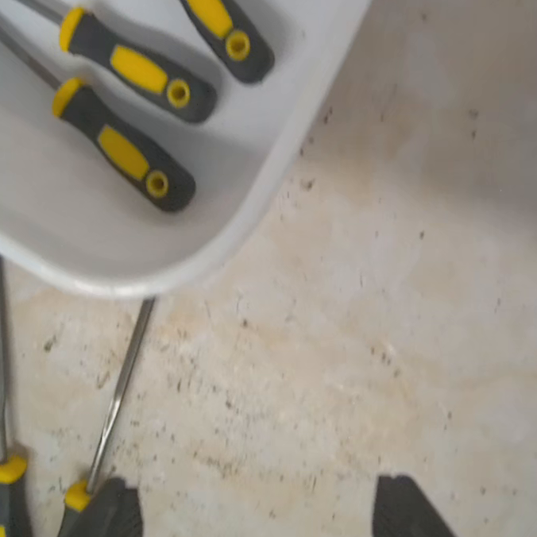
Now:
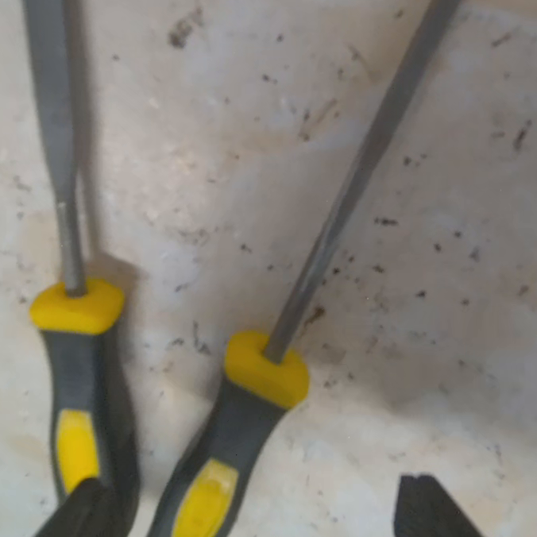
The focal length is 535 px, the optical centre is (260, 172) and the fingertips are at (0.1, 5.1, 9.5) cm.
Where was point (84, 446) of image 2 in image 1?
out of view
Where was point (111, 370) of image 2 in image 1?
[18, 503]
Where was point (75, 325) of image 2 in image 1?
[1, 478]
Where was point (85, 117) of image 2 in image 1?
[10, 379]
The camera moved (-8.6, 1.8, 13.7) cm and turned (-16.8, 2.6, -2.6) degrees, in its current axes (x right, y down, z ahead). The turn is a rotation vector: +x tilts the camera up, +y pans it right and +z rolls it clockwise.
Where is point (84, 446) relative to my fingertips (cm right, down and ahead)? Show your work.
Match in image 1: out of view, so can't triangulate
Depth ≈ 10.6 cm
Right of the camera ≈ -3.5 cm
Down from the camera ≈ 5.0 cm
From the fingertips = (right, down, depth) - fingertips = (-3.5, 5.0, 10.6) - (0.1, 5.1, 9.5) = (-3.6, -0.1, 1.1) cm
If I closed now, would that point be between the fingertips? maybe
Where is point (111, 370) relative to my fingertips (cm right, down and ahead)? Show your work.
Match in image 1: (18, 503)
Lens distortion: small
Corrected for the turn = (18, 503) rotated by (16.8, -2.6, 2.6) degrees = (9, 309)
Shift in x = 9 - 111 = -102 px
Pixels from centre = 9 - 260 = -251 px
Depth = (focal length × move right - pixels from centre × move ahead) / shift = (535 × (-8.6) - (-251) × 13.7) / (-102) = (-4601 - (-3438.7)) / (-102) = -1162.3 / (-102) = 11.4 cm
Right of the camera ≈ -3.2 cm
Down from the camera ≈ 3.9 cm
From the fingertips = (right, down, depth) - fingertips = (-3.2, 3.9, 11.4) - (0.1, 5.1, 9.5) = (-3.3, -1.2, 1.9) cm
If I closed now, would that point be between the fingertips? no
